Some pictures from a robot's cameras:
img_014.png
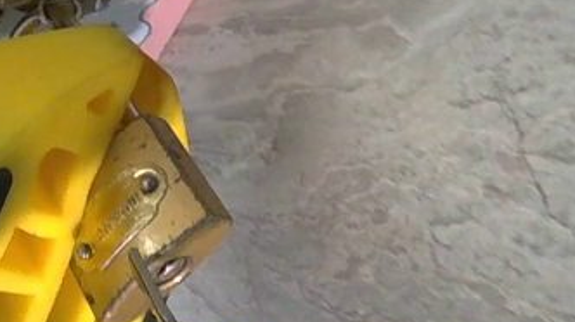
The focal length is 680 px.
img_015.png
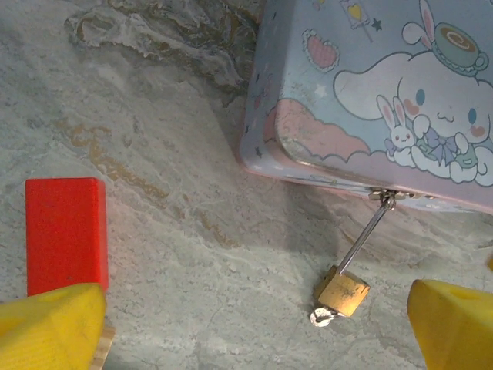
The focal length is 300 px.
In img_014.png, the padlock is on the left.
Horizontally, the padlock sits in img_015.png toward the right.
